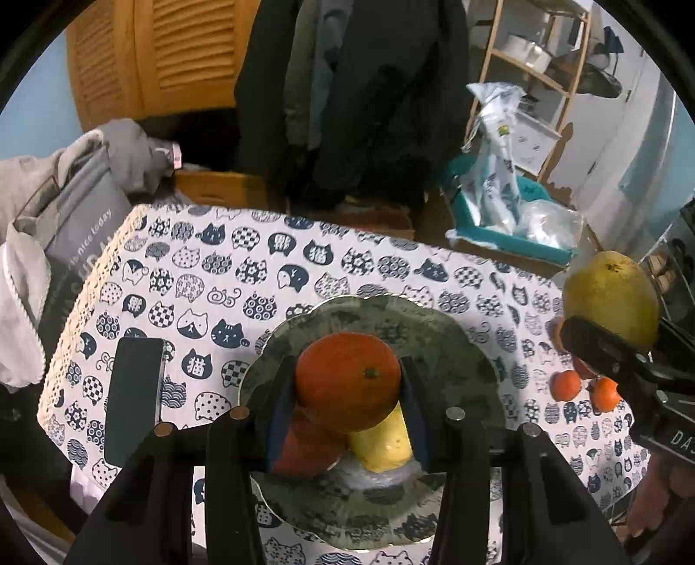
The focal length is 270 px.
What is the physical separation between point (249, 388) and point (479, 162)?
582 millimetres

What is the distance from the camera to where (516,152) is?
0.574 meters

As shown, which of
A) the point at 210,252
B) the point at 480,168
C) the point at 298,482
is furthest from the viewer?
the point at 480,168

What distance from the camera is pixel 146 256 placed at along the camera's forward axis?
0.303 m

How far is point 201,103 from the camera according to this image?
0.461 m

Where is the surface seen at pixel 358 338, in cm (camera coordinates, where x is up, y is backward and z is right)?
(-1.8, -10.8, 0.5)

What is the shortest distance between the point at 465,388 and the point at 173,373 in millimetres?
325

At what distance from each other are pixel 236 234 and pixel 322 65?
12.88 inches

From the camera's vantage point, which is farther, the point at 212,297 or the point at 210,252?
the point at 210,252

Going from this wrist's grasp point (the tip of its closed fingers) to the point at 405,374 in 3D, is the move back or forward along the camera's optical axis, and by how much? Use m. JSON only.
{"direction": "back", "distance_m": 0.029}

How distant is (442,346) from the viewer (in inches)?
10.52

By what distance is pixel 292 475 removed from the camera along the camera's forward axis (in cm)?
17.3

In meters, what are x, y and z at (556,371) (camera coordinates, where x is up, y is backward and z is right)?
(-0.116, -0.293, 0.313)

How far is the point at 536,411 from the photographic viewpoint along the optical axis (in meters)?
0.255

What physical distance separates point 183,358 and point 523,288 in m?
0.478

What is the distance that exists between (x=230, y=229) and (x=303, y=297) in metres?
0.147

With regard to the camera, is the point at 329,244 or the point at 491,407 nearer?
the point at 491,407

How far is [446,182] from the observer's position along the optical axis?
54.2cm

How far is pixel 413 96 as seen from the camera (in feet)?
1.399

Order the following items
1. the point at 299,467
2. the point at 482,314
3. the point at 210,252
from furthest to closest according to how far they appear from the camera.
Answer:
the point at 210,252 → the point at 482,314 → the point at 299,467

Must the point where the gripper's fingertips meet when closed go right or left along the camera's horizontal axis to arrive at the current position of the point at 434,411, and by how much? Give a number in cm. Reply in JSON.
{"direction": "right", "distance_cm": 2.9}

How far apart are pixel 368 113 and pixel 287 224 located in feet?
0.832

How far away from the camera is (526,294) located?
345mm

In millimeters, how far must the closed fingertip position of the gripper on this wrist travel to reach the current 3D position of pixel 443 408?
61

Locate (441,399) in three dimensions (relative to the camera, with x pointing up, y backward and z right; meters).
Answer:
(-0.037, -0.083, 0.033)

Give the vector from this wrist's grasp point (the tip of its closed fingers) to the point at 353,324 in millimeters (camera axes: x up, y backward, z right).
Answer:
(-1, -181, 9)

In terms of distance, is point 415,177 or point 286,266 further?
point 415,177
